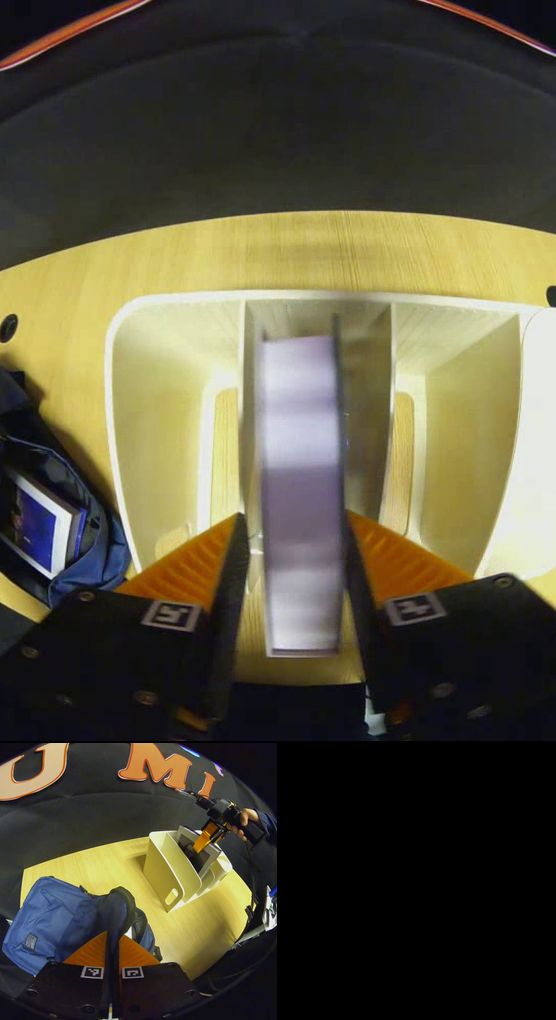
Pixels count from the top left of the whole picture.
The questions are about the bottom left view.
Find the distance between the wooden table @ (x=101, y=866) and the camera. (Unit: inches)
It's 20.8 in away.
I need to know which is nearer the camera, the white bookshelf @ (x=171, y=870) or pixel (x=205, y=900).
The white bookshelf @ (x=171, y=870), by the look of it.
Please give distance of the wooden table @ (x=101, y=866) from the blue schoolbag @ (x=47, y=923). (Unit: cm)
It's about 36.3 cm.
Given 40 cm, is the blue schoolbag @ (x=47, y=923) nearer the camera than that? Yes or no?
yes
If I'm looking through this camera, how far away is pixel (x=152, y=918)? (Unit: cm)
I'd estimate 41.2 cm.
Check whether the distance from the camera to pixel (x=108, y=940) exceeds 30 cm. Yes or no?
no
